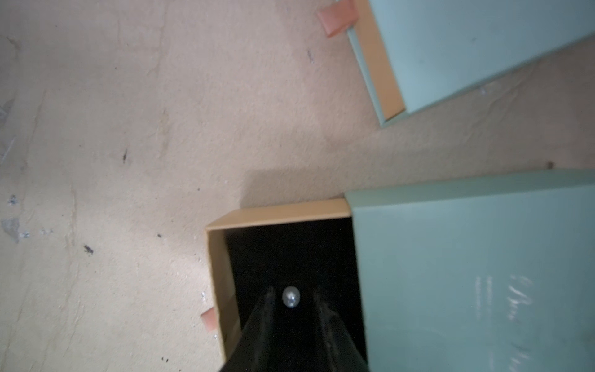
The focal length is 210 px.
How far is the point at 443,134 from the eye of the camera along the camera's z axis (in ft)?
0.322

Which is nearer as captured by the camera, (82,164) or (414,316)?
(414,316)

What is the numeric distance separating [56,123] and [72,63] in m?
0.036

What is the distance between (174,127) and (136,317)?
0.387 feet

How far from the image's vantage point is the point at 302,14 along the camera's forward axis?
0.336 ft

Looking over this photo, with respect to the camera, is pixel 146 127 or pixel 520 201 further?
pixel 146 127

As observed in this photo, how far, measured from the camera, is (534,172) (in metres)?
0.090

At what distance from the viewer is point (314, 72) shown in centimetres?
10.4

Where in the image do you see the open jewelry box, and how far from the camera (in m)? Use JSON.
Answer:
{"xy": [466, 258], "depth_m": 0.071}

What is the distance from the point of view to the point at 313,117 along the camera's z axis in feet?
0.349

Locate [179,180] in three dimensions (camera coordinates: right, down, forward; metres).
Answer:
(-0.067, -0.002, 0.123)

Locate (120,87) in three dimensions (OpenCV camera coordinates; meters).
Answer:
(-0.100, -0.053, 0.121)

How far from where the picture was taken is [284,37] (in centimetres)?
10.5

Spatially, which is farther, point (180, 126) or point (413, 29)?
point (180, 126)

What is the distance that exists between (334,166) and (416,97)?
0.048 metres

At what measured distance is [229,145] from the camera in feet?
0.378

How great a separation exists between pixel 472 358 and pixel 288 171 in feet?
0.327

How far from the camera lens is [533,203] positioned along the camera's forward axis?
65 mm
